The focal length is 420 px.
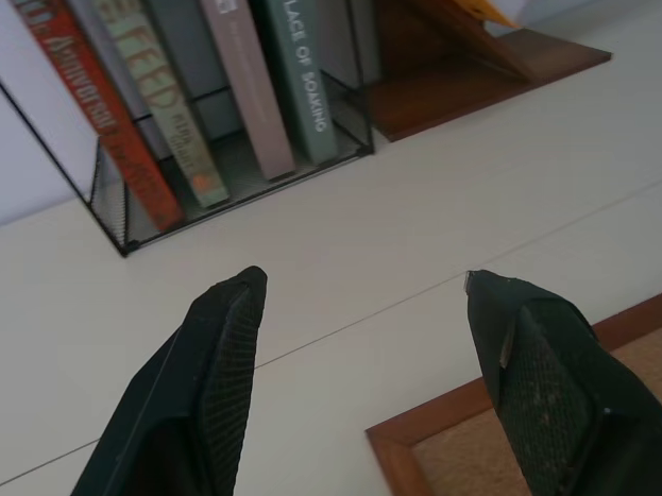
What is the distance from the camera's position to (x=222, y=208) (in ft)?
1.534

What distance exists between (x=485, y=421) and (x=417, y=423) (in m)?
0.036

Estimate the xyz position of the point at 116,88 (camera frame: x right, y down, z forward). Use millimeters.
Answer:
(-200, -149, 386)

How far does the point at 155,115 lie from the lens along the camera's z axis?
40.1 centimetres

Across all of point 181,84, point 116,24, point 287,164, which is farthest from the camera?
point 287,164

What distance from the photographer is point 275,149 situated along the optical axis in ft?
1.530

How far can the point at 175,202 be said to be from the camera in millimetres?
450

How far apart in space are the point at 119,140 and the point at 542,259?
38.9 centimetres

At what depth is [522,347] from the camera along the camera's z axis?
0.238 ft

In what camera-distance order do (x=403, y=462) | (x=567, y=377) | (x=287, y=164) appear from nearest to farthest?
(x=567, y=377)
(x=403, y=462)
(x=287, y=164)

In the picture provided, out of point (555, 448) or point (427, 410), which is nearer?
point (555, 448)

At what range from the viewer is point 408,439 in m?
0.226

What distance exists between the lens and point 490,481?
0.204m

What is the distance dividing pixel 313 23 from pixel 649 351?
37.6 centimetres

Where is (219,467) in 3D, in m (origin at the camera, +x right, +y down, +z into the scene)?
(-0.018, 0.035, 0.066)

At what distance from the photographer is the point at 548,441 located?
0.216 ft

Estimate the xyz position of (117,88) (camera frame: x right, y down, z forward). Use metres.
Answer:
(-0.201, -0.151, 0.390)

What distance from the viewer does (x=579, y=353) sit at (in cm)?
6.3

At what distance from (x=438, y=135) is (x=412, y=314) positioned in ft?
0.871

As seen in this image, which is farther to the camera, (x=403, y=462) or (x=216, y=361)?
(x=403, y=462)

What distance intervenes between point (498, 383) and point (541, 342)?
0.020 meters

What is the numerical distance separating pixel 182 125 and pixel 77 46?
106 millimetres

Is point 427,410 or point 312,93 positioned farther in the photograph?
point 312,93
